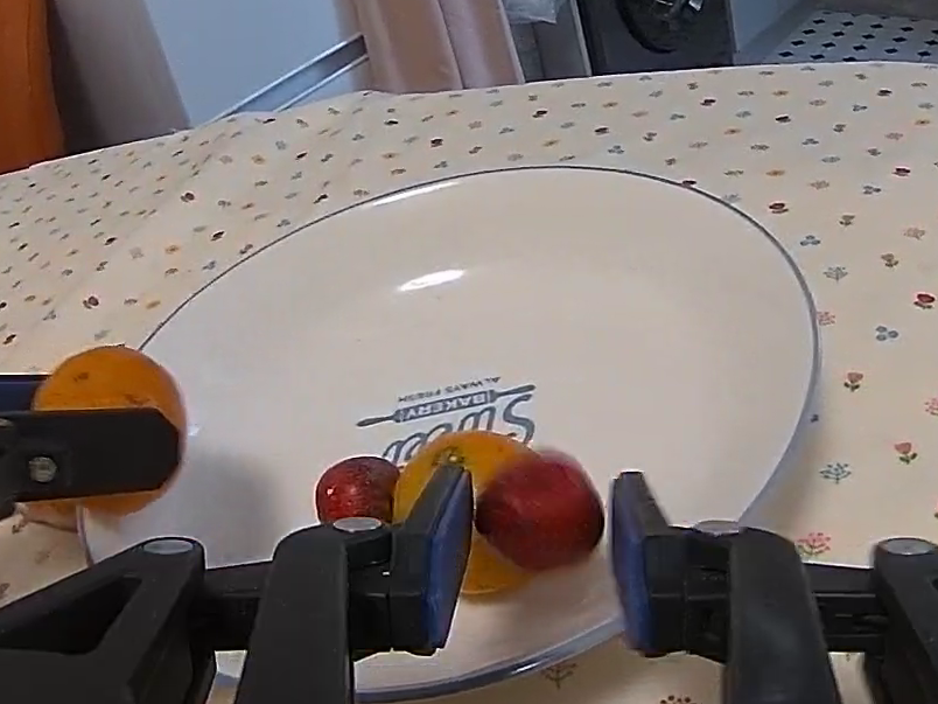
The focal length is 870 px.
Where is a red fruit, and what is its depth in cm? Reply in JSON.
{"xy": [537, 511], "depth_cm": 13.1}
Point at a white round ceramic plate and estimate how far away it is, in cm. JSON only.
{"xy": [621, 322], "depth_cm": 26.5}
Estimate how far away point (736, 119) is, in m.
0.397
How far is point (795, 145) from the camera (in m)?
0.364
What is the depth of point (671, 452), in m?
0.218
